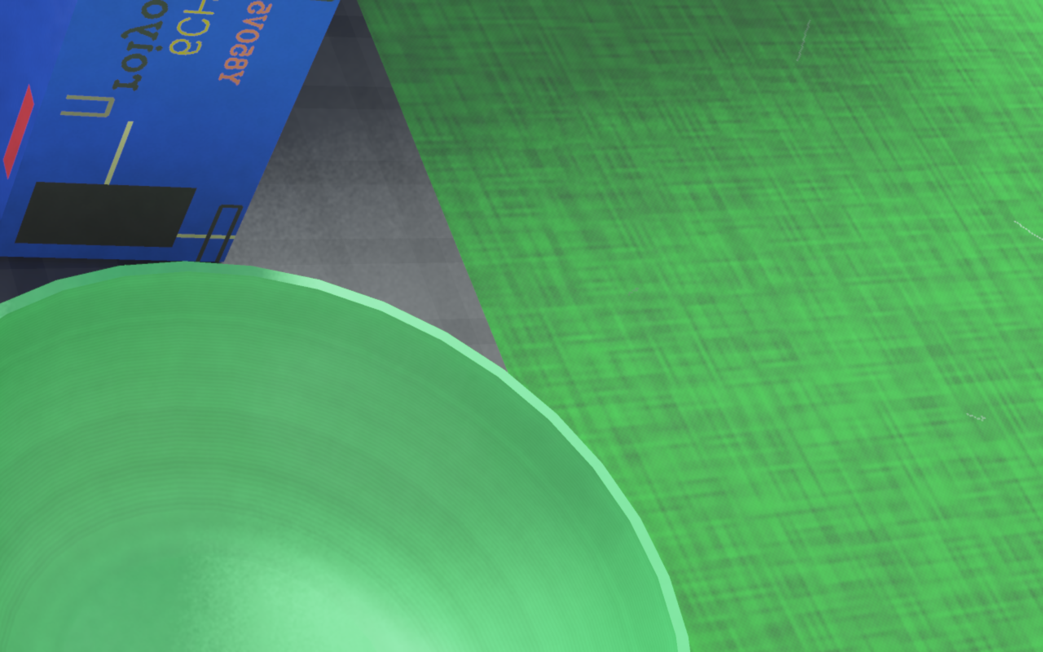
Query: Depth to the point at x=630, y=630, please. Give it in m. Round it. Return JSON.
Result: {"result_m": 0.59}
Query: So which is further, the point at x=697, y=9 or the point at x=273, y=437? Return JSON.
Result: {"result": "point at x=697, y=9"}
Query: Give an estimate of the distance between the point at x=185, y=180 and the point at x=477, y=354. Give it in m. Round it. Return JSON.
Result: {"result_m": 0.08}
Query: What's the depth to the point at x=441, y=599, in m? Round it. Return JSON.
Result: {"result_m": 0.61}
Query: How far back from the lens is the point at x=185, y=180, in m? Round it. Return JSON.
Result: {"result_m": 0.64}
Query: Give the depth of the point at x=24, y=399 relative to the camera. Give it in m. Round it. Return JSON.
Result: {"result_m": 0.58}
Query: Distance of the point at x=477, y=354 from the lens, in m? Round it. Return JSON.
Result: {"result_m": 0.62}
